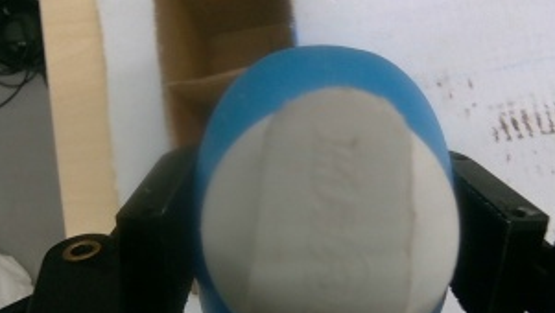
Operator: How much more distant from the viewpoint is point x=537, y=98 than point x=425, y=227? Reply in plain English.
Robot: Estimated 34.6 cm.
Operator: Estimate the distance from the camera to point x=113, y=203. Reply in plain English.
Robot: 46.5 cm.
Operator: Compute the depth of point x=54, y=8 in camera coordinates. Reply in plain English.
Robot: 49.2 cm, roughly.
Operator: Camera distance of point x=428, y=266? Reply in plain English.
Robot: That's 6.6 cm.
Operator: How far back from the lens is point x=286, y=245? Reply in plain English.
Robot: It's roughly 6.6 cm from the lens.
Operator: Between point x=113, y=203 and point x=537, y=98, what's the distance? Reply in plain English.
Robot: 47.7 cm
Operator: I'd like the distance from the camera to point x=153, y=280. Reply in plain English.
Robot: Somewhere near 7.5 cm.
